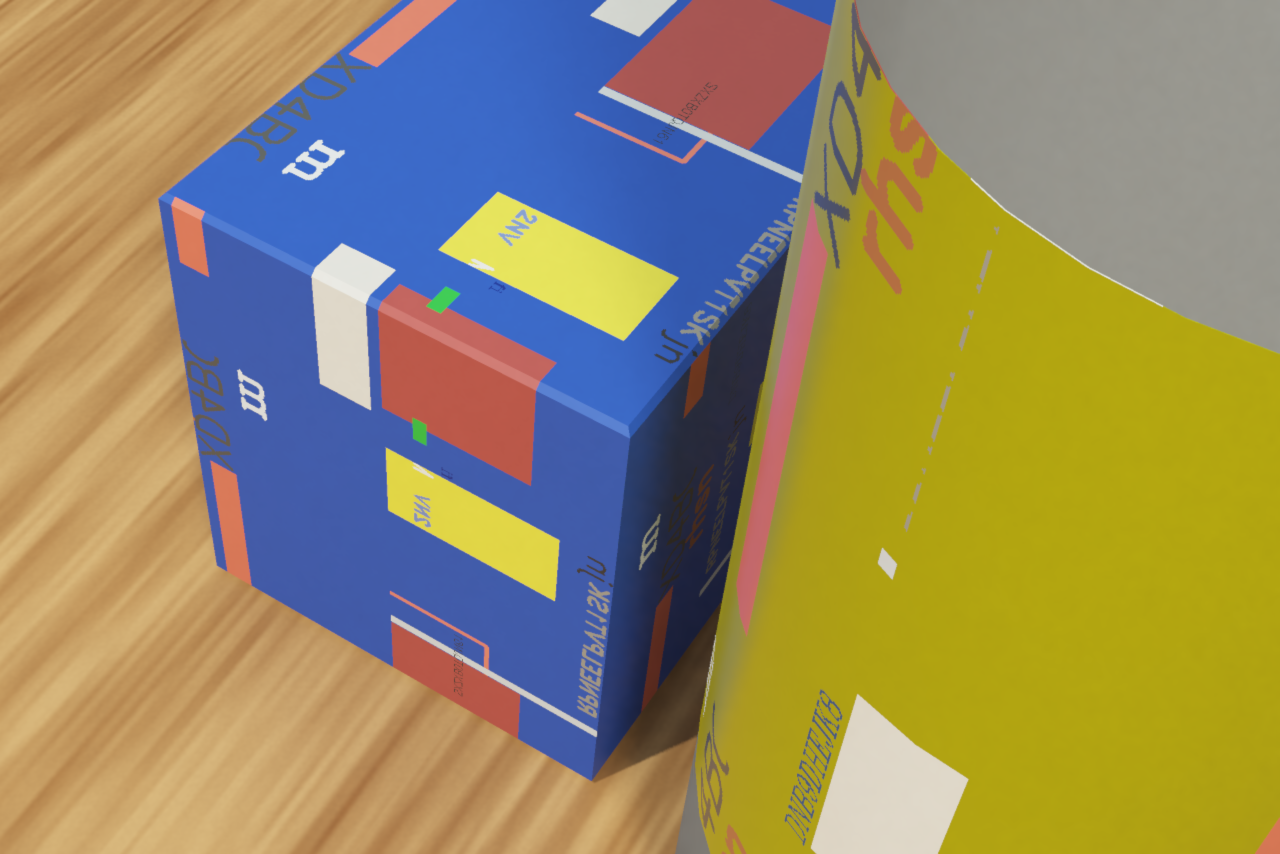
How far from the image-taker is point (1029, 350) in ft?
0.396

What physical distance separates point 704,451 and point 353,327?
4.7 centimetres

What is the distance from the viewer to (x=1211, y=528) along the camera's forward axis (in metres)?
0.121

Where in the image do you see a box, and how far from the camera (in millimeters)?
(501, 338), 209 millimeters

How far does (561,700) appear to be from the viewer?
0.247 meters

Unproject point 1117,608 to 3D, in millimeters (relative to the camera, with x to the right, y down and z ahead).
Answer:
(34, 13, 131)

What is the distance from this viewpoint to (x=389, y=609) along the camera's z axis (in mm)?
256

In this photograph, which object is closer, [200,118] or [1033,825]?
[1033,825]

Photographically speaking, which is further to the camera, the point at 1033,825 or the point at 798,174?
the point at 798,174

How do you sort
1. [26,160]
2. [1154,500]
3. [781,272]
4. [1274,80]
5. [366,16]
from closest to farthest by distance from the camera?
[1274,80]
[1154,500]
[781,272]
[26,160]
[366,16]

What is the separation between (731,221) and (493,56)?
4.2 cm

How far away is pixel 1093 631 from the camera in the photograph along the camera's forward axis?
0.134 metres

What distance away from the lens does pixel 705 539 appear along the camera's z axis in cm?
25.2

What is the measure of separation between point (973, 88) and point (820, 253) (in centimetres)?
3.0

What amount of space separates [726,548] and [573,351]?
0.066 meters

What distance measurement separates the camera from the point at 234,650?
10.52 inches

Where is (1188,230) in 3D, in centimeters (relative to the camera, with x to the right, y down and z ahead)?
(3.2, -1.1, 10.7)

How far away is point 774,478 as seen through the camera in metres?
0.163
